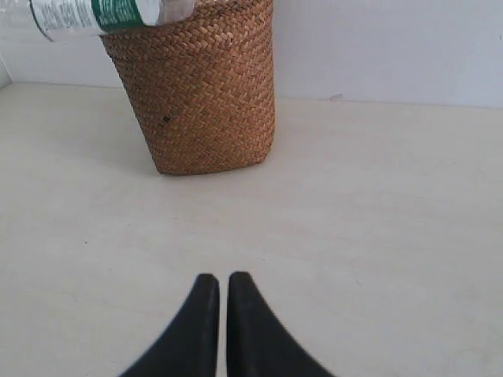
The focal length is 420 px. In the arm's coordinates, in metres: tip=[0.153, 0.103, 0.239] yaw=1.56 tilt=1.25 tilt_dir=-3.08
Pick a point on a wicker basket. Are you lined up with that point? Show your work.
Wicker basket: pixel (197, 75)
Spot straight below the gripper: below the image
Error right in the image: about -0.052 m
Error up in the image: about 0.395 m
Image right, in the arm's axes = (cos(yaw), sin(yaw)) = (cos(1.56), sin(1.56)) = (0.011, 1.000)
Image up, in the arm's axes = (-sin(yaw), cos(yaw)) = (-1.000, 0.011)
Move = error right * image right + error up * image up = -0.052 * (0.011, 1.000) + 0.395 * (-1.000, 0.011) = (-0.396, -0.048) m
Goal = tip + move = (0.153, 0.103) + (-0.396, -0.048) = (-0.243, 0.055) m
Length of the move = sqrt((-0.396)^2 + (-0.048)^2) = 0.399 m
Lined up (within 0.02 m)? 0.399 >= 0.02, so no
